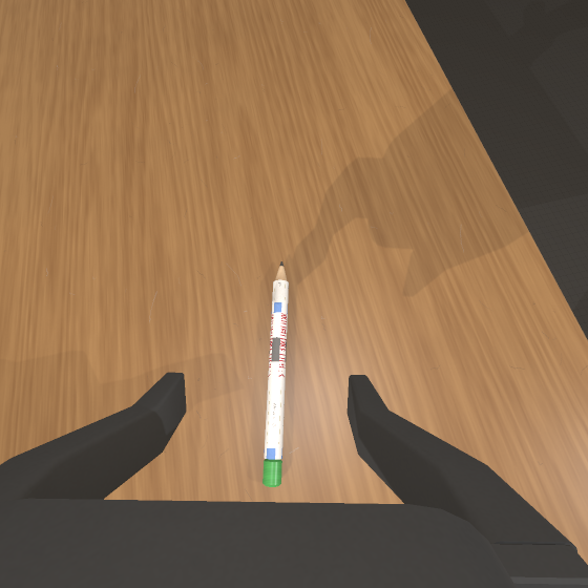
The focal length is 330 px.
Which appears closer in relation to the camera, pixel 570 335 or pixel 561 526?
pixel 561 526

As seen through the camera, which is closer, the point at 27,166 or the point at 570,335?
the point at 570,335

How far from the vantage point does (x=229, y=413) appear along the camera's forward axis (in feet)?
0.535

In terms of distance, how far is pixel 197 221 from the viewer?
7.96 inches

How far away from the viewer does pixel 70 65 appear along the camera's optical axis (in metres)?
0.257

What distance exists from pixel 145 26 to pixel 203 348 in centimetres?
26.9

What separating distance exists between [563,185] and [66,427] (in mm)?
1611

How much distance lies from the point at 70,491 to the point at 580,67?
2.117 meters

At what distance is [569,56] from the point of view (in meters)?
1.457

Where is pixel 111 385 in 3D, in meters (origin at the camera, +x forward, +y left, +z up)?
(0.171, 0.093, -0.047)

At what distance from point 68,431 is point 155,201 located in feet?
0.444

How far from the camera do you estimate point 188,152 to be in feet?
0.725

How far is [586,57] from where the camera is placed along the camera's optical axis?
1449 mm

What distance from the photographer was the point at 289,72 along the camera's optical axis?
24.1 centimetres

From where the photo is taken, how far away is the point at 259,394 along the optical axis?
165mm

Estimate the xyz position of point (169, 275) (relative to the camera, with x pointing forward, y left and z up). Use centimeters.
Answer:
(19.1, 7.1, 1.0)
